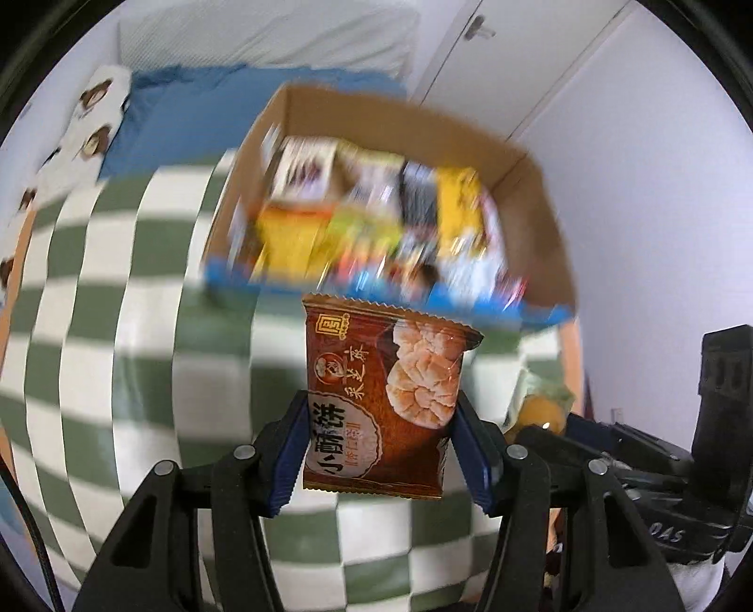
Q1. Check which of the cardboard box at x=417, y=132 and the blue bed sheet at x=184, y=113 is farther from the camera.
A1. blue bed sheet

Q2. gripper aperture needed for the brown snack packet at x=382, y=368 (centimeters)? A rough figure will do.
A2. 5

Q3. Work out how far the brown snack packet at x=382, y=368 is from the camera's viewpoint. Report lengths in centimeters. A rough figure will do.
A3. 10

